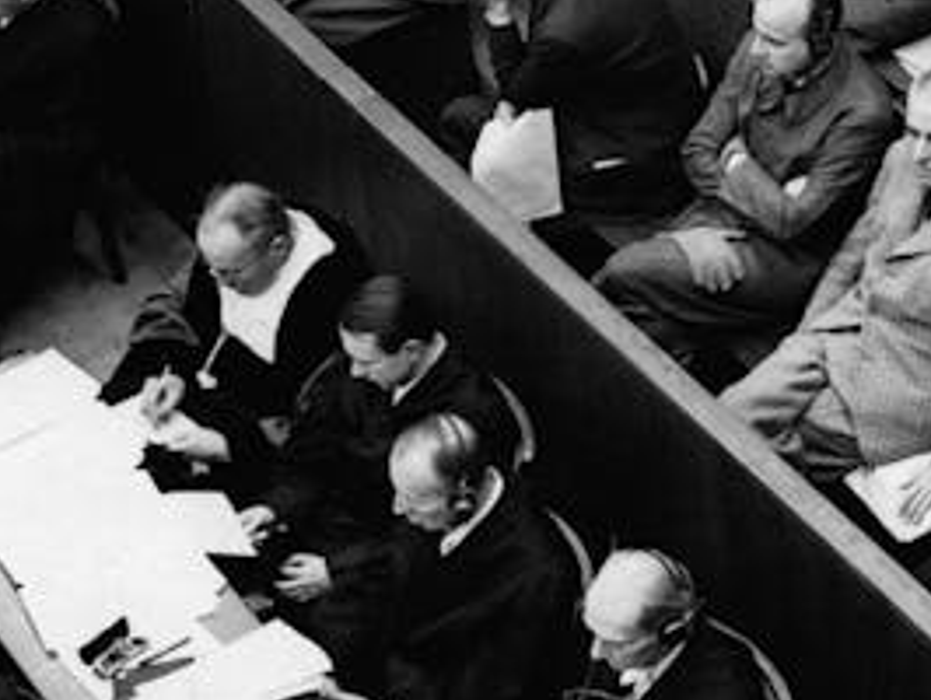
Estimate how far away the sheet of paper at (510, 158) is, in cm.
675.0
